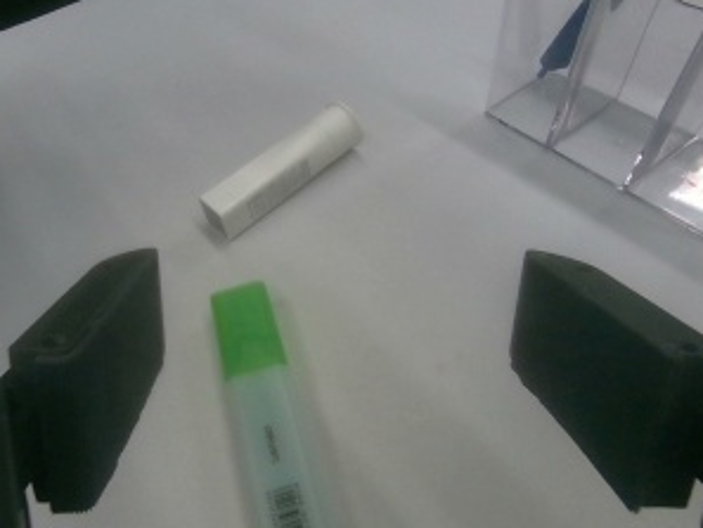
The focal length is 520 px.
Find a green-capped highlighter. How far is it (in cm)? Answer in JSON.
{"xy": [289, 498], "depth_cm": 15.8}
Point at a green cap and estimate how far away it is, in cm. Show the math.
Location: (252, 346)
Opposite edges: (219, 336), (274, 321)
Apparent span = √((274 − 219)² + (336 − 321)²) = 57 px
True span ≈ 2.2 cm
Depth = focal length × true span / apparent span = 520 × 2.2 / 57 = 20.1 cm
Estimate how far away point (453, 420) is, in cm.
18.3
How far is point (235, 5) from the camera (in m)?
0.401
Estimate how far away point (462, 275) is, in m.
0.221
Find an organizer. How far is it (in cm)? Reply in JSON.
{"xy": [645, 67], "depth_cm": 19.8}
